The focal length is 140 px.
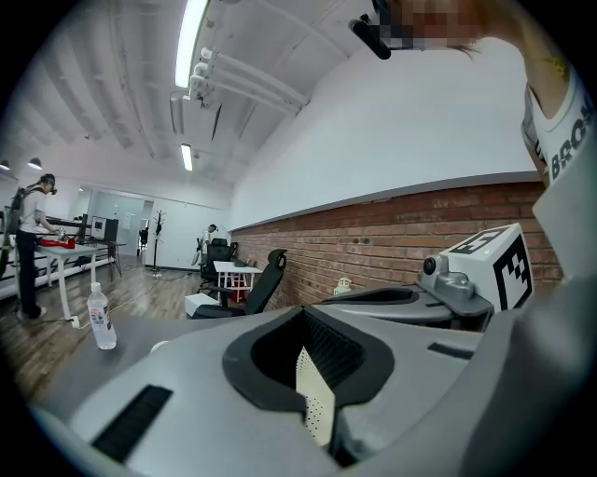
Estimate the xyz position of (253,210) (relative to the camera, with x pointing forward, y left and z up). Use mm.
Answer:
(2198, 748, 444)

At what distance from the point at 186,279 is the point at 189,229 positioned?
1633 mm

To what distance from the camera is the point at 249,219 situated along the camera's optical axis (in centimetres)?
231.3

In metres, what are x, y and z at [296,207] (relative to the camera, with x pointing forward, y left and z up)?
(1.194, 0.029, 0.260)

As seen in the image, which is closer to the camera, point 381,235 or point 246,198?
point 381,235

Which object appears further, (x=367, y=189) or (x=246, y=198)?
(x=246, y=198)

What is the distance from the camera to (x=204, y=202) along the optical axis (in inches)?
157.61

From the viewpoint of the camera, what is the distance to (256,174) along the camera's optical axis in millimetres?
2411

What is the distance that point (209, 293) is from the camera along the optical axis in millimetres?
2308

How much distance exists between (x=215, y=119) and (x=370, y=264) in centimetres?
260.9

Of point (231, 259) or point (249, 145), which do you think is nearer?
point (249, 145)

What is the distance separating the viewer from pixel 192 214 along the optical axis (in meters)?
3.78

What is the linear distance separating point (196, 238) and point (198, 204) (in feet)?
3.61

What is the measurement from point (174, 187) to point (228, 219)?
2.02m

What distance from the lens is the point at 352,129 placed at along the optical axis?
0.78m

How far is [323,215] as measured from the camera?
3.633ft

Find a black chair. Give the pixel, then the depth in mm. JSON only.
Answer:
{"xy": [268, 280], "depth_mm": 1145}

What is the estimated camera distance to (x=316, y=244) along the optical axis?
1126 millimetres
